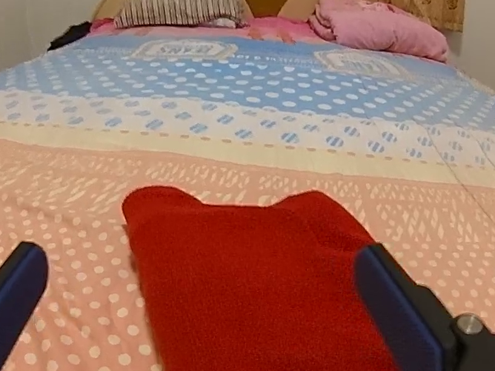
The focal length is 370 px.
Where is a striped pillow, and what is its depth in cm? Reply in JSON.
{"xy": [193, 3], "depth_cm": 163.7}
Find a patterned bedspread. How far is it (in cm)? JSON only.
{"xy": [438, 164], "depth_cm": 50.6}
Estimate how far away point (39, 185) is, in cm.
44.2
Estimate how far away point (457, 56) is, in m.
1.719
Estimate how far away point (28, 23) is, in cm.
213.3
